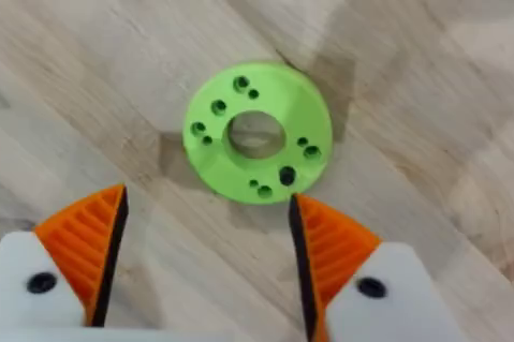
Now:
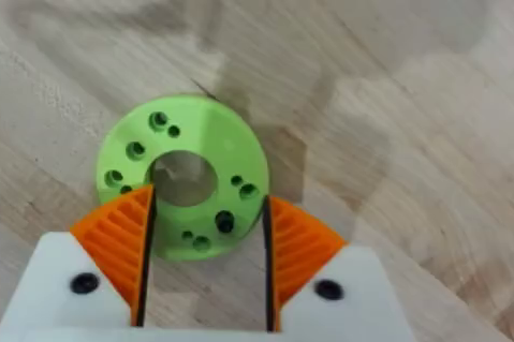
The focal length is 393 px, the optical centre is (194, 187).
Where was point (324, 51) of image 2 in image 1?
[402, 30]
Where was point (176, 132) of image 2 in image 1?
[255, 94]
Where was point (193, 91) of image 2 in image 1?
[274, 58]
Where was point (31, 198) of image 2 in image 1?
[130, 137]
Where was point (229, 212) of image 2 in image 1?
[291, 168]
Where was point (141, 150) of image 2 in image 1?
[223, 107]
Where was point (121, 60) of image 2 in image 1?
[215, 27]
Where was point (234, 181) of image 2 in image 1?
[300, 142]
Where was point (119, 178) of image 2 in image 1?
[202, 129]
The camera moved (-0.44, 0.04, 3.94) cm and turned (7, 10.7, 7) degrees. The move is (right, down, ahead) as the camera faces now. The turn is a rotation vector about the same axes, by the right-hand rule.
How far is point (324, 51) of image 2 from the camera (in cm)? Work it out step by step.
Match in image 1: (402, 30)
Lens distortion: small
With the camera's turn undone = (402, 30) rotated by (-7, -10.7, -7) degrees = (294, 75)
Disparity in x = 294 - 324 = -30 px
Pixels from centre = 294 - 194 = 100 px
Depth = (focal length * move right - pixels from centre * move ahead) / disparity = (393 * (-0.44) - 100 * 3.94) / (-30) = (-172.92 - 394) / (-30) = -566.92 / (-30) = 18.9 cm
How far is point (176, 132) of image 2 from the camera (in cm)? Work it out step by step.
Match in image 1: (255, 94)
Lens distortion: small
With the camera's turn undone = (255, 94) rotated by (-7, -10.7, -7) degrees = (172, 142)
Disparity in y = 142 - 132 = 10 px
Pixels from centre = 142 - 187 = -45 px
Depth = (focal length * move down - pixels from centre * move ahead) / disparity = (393 * 0.04 - (-45) * 3.94) / 10 = (15.72 - (-177.3)) / 10 = 193.02 / 10 = 19.3 cm
